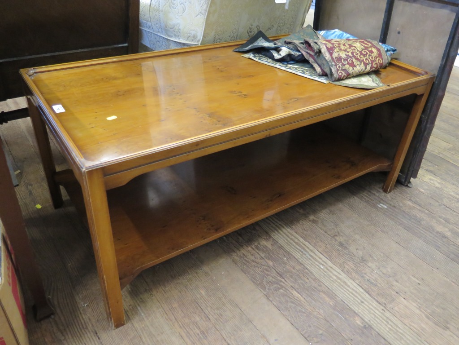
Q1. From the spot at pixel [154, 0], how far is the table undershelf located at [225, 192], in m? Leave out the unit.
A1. 0.8

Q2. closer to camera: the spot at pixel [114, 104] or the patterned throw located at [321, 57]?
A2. spot at pixel [114, 104]

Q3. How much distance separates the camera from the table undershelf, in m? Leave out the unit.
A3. 1.8

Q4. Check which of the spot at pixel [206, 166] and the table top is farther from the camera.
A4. spot at pixel [206, 166]

